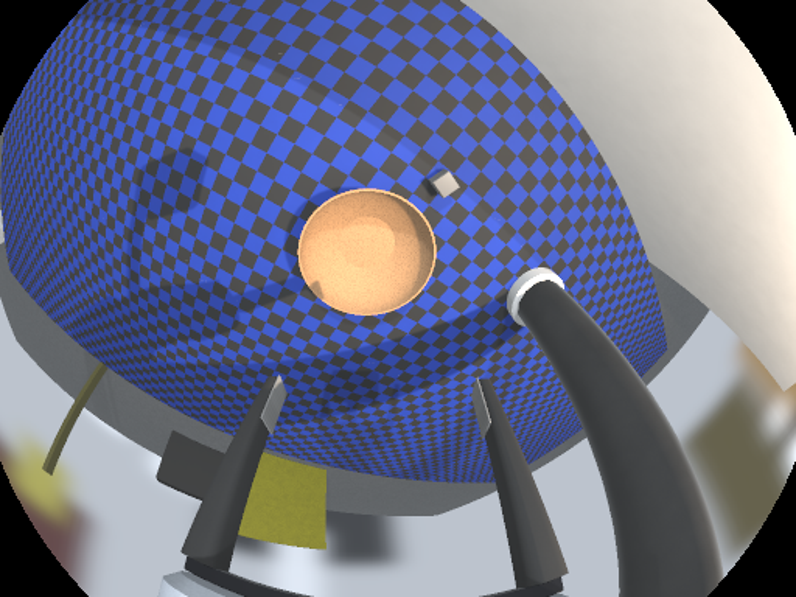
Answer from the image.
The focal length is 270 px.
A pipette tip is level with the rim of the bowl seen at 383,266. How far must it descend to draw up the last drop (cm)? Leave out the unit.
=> 4
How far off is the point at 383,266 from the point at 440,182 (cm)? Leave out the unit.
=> 11
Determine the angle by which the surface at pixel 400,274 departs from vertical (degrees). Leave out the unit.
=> 49
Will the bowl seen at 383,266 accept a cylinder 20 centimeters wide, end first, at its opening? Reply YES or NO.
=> NO.
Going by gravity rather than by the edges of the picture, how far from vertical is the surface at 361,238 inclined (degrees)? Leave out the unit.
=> 90
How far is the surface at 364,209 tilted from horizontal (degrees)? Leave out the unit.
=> 35
